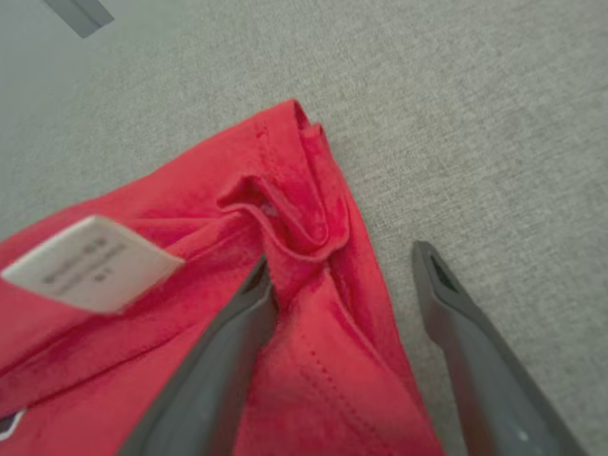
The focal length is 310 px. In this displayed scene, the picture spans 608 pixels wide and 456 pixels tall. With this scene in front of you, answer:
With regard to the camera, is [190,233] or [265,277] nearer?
[265,277]

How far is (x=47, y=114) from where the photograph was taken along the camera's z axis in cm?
23.1

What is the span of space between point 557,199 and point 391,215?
5.0 centimetres

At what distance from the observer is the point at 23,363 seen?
0.119m

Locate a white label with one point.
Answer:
[91,268]

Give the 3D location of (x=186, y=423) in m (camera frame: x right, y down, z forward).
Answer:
(-0.021, 0.035, 0.058)

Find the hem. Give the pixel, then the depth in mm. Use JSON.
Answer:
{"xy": [306, 209], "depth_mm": 102}

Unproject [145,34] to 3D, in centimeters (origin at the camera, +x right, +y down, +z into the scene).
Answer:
(-11.0, -13.6, 22.7)

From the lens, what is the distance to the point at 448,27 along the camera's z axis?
0.402 feet

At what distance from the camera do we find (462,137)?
0.102 meters

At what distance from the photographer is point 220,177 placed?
4.56 inches

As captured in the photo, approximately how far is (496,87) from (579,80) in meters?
0.027

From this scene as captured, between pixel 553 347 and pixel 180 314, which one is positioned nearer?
pixel 553 347

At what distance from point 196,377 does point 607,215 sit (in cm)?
11.4

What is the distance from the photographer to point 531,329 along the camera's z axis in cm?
7.9

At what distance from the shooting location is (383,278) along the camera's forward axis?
9.6cm

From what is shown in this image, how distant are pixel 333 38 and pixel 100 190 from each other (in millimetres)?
135

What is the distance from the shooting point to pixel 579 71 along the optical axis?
0.095 meters
